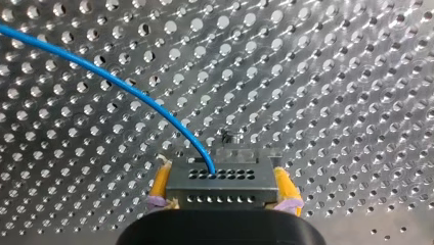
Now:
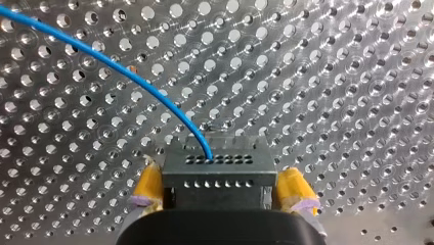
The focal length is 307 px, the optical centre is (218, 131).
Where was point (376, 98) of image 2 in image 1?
[386, 105]
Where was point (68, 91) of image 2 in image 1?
[96, 99]
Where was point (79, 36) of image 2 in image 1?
[107, 48]
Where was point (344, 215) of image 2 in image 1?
[354, 216]
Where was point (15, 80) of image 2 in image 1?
[48, 89]
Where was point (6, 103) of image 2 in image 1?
[40, 110]
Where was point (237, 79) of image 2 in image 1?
[254, 87]
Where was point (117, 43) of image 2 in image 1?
[141, 55]
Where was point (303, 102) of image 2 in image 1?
[316, 108]
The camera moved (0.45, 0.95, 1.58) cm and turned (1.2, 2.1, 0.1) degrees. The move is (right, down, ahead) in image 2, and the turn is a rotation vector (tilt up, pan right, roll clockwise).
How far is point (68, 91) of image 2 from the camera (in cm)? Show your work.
In image 1: (96, 99)
Lens distortion: small
Without the rotation = (96, 99) rotated by (-1.2, -2.1, -0.1) degrees = (83, 105)
Disparity in x = 83 − 68 = 15 px
Pixels from centre = 83 − 218 = -135 px
Depth = (focal length × move right − pixels from centre × move ahead) / disparity = (307 × 0.45 − (-135) × 1.58) / 15 = (138.15 − (-213.3)) / 15 = 351.45 / 15 = 23.4 cm
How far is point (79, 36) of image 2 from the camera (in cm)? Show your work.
In image 1: (107, 48)
Lens distortion: small
Without the rotation = (107, 48) rotated by (-1.2, -2.1, -0.1) degrees = (95, 54)
Disparity in y = 54 − 36 = 18 px
Pixels from centre = 54 − 131 = -77 px
Depth = (focal length × move down − pixels from centre × move ahead) / disparity = (307 × 0.95 − (-77) × 1.58) / 18 = (291.65 − (-121.66)) / 18 = 413.31 / 18 = 23.0 cm
